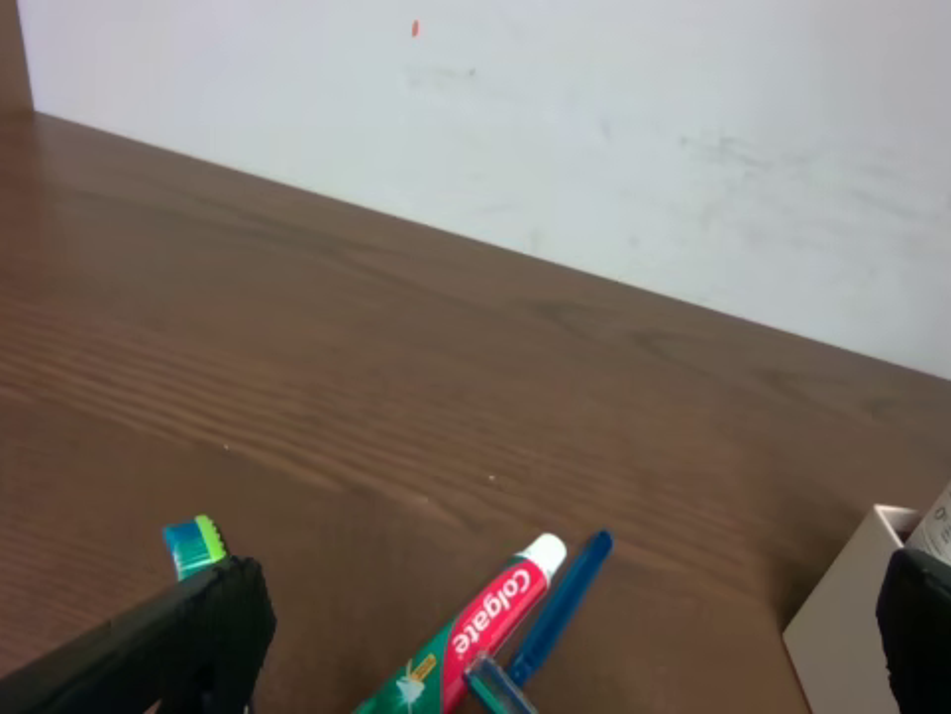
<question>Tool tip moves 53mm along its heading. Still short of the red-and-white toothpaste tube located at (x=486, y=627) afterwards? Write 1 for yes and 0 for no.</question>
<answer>1</answer>
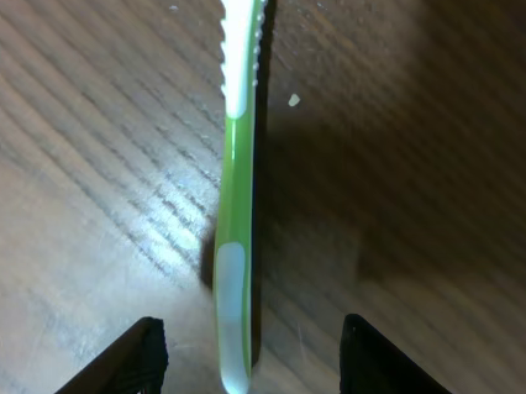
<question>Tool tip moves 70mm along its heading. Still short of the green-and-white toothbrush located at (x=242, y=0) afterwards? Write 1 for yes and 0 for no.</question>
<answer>0</answer>
